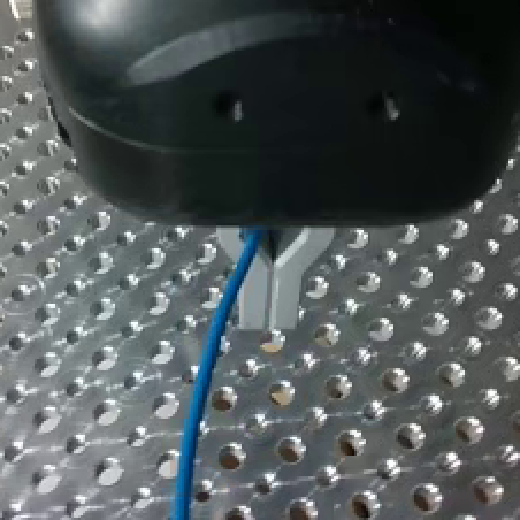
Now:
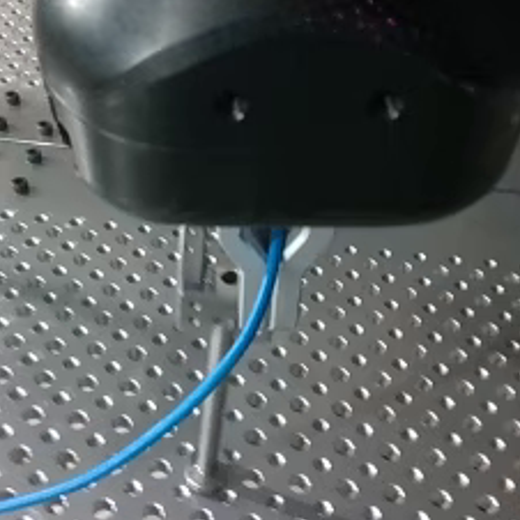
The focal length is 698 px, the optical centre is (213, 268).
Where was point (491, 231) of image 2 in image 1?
out of view
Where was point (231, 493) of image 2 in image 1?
out of view
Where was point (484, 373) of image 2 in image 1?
out of view
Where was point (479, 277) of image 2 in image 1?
out of view
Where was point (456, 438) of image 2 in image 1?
out of view
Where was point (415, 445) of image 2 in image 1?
out of view
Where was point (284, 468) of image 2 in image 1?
out of view
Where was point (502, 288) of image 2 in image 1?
out of view
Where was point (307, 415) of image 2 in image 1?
out of view
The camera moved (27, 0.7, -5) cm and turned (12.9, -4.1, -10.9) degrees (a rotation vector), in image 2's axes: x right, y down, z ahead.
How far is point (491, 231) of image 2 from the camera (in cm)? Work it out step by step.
Match in image 1: out of view, so can't triangulate
Estimated depth ≈ 42.3 cm
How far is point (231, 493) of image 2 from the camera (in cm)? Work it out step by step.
Match in image 1: out of view, so can't triangulate
Estimated depth ≈ 29.5 cm
